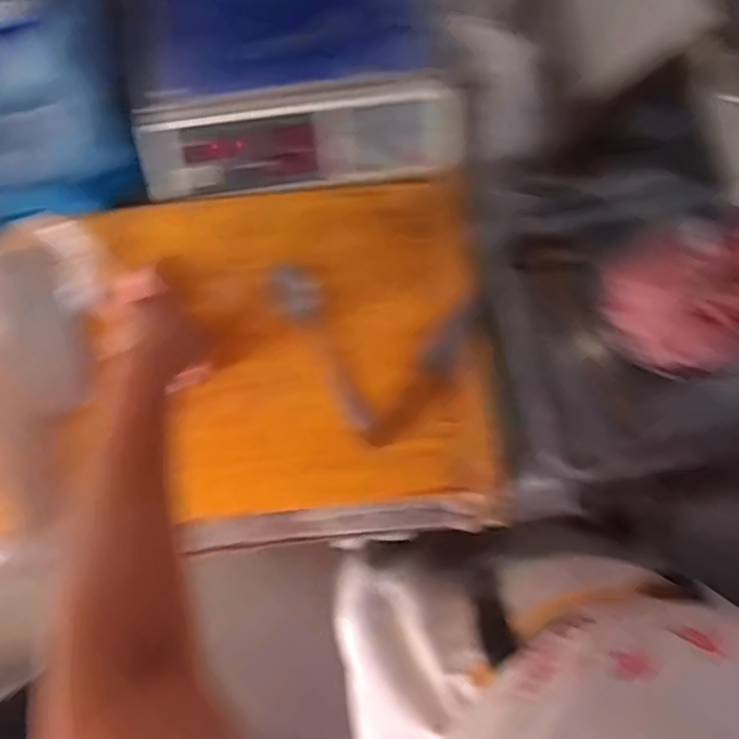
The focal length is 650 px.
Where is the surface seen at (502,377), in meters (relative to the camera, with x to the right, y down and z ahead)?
(0.142, 0.008, 0.722)

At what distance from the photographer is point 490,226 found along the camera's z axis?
0.795 meters

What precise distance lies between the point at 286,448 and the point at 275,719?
36.76 inches

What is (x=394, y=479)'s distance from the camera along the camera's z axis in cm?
70.0

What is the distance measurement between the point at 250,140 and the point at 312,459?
1.227 feet

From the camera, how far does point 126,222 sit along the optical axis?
71.3 cm

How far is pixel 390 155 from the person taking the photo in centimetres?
78.1

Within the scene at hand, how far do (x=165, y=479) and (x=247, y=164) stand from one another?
1.470 ft

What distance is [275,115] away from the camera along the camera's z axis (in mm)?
727

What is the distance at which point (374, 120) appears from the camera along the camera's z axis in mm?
750

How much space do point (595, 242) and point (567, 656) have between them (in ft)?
1.558

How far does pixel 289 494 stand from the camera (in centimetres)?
68.3

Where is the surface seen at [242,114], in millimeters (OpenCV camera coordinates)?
(-148, -294, 726)

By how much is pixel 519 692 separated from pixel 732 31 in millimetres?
512

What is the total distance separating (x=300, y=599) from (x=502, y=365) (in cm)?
88.8

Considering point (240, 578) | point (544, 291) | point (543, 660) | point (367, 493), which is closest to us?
point (543, 660)

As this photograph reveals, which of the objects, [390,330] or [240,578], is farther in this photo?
[240,578]

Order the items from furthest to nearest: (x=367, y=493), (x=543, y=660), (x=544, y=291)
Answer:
(x=544, y=291), (x=367, y=493), (x=543, y=660)

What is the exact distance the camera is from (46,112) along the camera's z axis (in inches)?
27.27

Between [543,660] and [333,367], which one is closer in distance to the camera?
[543,660]

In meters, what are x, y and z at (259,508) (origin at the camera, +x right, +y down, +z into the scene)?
(-0.116, 0.144, 0.671)

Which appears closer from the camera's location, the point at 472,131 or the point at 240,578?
the point at 472,131

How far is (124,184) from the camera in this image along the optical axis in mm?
767
